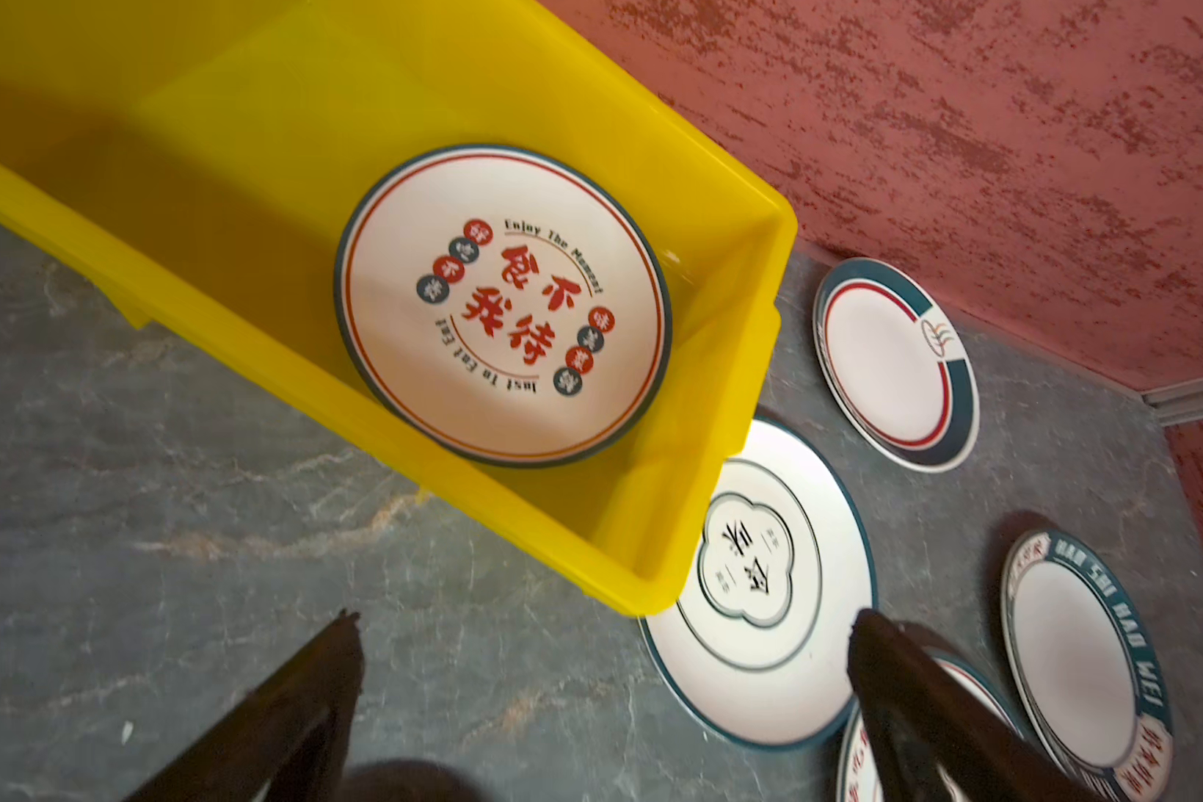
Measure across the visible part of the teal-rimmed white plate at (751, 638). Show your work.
True size ≈ 17.3 cm
Edges: (712, 729), (841, 482)
Size in pixels = √((841 - 712)² + (729 - 482)²) = 279 px
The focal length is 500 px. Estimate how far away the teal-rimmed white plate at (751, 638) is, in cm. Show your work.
Distance from the camera = focal length × true size / size in pixels = 500 × 17.3 / 279 = 31.0 cm
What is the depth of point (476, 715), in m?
0.240
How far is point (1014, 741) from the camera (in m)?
0.064
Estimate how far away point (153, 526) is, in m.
0.220
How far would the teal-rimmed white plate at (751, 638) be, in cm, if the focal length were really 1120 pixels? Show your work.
Distance from the camera = focal length × true size / size in pixels = 1120 × 17.3 / 279 = 69.4 cm
